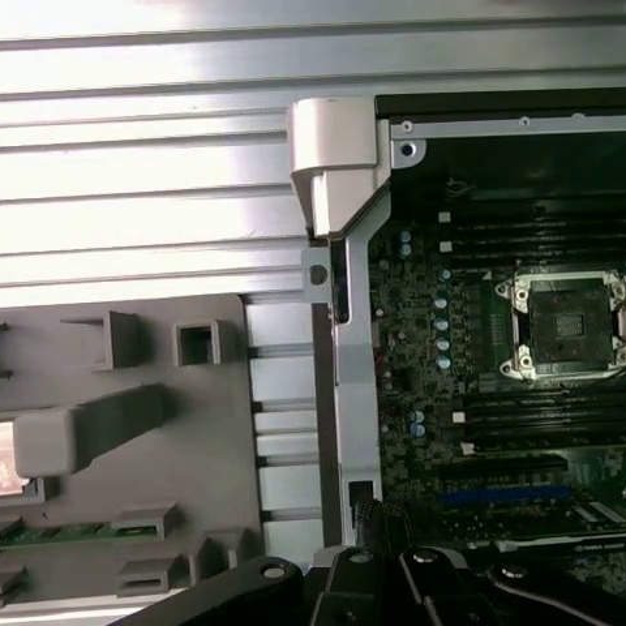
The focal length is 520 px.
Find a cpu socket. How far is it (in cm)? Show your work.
Position in the image: (565, 313)
Endpoints: (513, 328), (618, 323)
Apparent size = sqrt((618 - 513)^2 + (328 - 323)^2) = 105 px
Real size: about 7.5 cm
Depth = focal length * real size / apparent size = 520 * 7.5 / 105 = 37.1 cm
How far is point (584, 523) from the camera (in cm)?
30.2
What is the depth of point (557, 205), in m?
0.365
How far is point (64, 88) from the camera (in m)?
0.380
